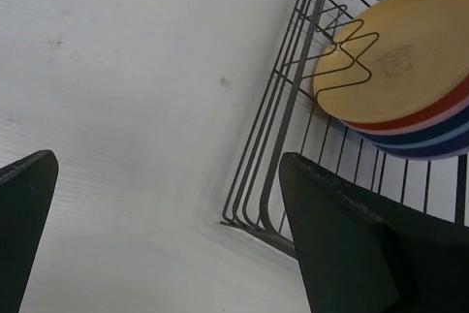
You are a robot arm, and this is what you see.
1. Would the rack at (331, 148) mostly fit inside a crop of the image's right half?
yes
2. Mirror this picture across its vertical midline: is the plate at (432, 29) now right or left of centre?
left
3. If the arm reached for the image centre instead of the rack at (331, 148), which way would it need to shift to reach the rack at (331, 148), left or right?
right
